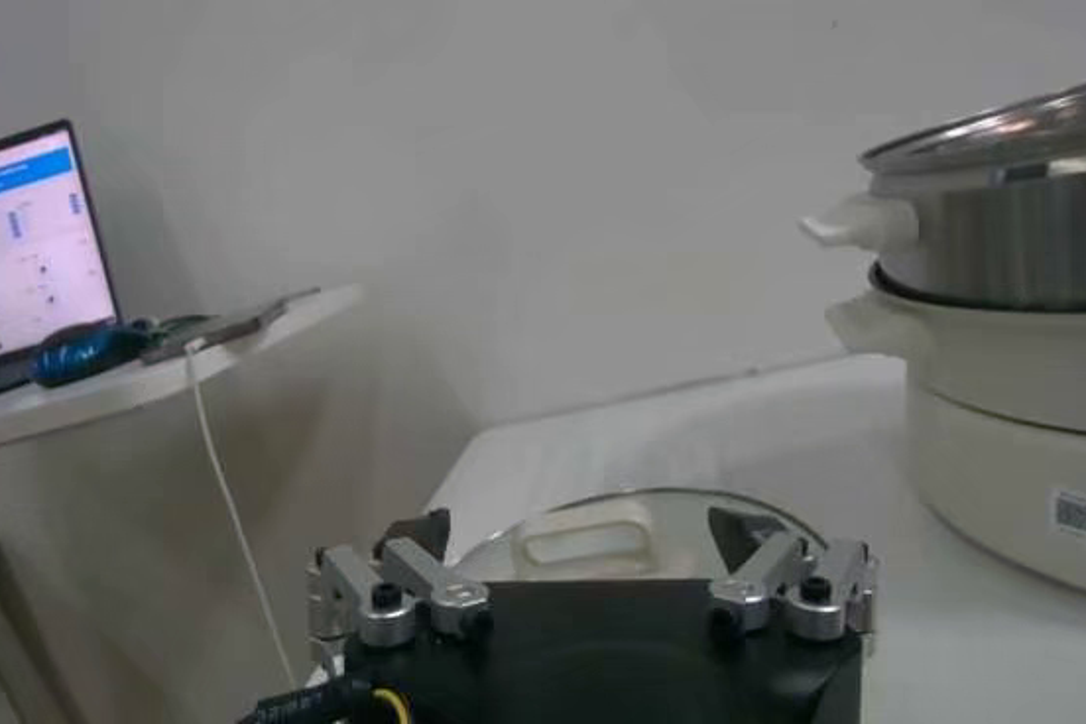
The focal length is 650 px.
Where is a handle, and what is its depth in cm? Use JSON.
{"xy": [870, 223], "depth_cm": 32.6}
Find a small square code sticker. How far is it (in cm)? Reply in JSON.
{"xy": [1073, 506], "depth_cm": 28.6}
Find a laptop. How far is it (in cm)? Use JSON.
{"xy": [10, 270], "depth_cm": 72.1}
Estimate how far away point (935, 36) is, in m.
0.586
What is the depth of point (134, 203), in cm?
77.9
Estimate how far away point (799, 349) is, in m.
0.696
